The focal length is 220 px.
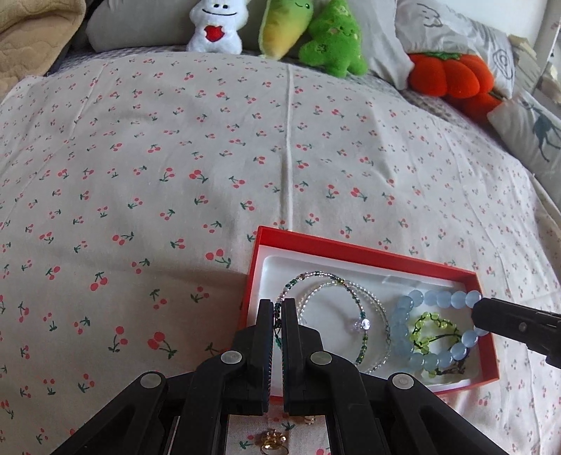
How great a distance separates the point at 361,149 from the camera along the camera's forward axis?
1.015 ft

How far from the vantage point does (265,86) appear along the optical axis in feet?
1.061

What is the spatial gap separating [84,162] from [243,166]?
0.602ft

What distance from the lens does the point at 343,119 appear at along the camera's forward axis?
1.075 ft

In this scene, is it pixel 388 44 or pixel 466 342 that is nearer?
pixel 466 342

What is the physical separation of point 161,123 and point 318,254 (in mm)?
252

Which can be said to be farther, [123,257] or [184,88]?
[184,88]

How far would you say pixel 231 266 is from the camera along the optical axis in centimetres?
18.6

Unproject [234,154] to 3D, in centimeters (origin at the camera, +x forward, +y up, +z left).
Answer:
(25.8, 8.6, 4.9)

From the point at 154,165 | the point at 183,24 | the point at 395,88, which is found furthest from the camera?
the point at 395,88

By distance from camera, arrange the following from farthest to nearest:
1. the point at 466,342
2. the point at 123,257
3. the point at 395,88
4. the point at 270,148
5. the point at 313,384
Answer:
the point at 395,88 → the point at 270,148 → the point at 123,257 → the point at 466,342 → the point at 313,384

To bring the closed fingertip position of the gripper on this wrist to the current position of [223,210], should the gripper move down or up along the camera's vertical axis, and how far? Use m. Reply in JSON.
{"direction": "up", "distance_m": 0.055}

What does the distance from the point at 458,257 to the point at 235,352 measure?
0.275 m

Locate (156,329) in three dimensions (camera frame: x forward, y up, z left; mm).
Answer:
(143, -60, 79)

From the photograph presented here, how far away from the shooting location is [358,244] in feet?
0.746

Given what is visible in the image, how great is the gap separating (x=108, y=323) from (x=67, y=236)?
0.093 metres

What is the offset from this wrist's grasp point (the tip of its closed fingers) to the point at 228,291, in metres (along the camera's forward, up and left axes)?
(0.045, -0.004, 0.036)

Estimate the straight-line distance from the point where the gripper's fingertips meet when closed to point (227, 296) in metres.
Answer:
0.057

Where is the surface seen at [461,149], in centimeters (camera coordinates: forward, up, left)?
(38.9, 16.7, -35.2)

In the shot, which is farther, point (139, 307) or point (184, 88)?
point (184, 88)

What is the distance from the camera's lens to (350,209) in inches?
9.59

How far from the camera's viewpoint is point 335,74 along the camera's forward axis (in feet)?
1.589

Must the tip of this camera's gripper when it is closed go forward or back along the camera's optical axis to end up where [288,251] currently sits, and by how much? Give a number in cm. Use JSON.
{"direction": "forward", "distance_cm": 2.6}

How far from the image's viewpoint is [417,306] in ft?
0.509

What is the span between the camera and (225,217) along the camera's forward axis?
8.21 inches

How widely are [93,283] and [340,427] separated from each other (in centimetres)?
17.9
